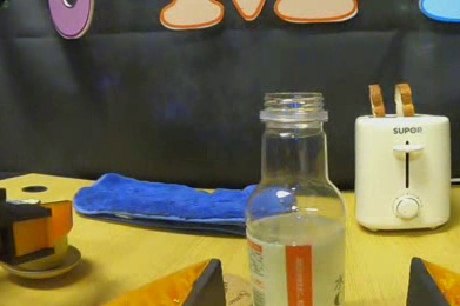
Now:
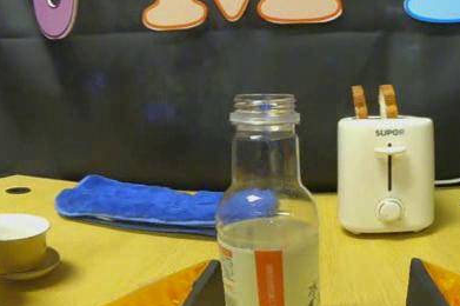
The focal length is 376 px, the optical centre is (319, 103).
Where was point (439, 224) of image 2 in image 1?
[455, 221]
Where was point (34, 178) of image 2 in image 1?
[50, 176]
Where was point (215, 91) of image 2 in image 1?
[232, 89]
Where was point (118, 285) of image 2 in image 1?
[139, 282]
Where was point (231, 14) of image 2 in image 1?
[248, 13]
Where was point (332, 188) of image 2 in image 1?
[351, 186]
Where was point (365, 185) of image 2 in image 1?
[383, 182]
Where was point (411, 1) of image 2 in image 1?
[425, 0]
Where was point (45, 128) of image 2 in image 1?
[61, 127]
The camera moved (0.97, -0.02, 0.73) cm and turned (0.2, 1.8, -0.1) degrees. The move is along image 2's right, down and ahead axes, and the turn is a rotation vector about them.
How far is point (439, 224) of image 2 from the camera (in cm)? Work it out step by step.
Same point in image 1: (455, 221)
Lens distortion: too large to triangulate
Depth: about 53.4 cm
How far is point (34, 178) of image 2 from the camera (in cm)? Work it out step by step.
Same point in image 1: (50, 176)
Lens distortion: too large to triangulate
Depth: about 71.4 cm
